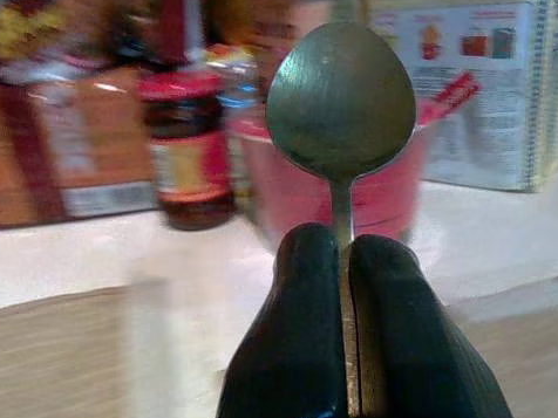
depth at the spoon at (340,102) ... 5.3 inches.
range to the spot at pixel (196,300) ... 10.7 inches.
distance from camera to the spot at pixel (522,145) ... 13.6 inches.
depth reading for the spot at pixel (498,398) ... 2.4 inches.
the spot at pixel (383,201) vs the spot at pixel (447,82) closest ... The spot at pixel (383,201).
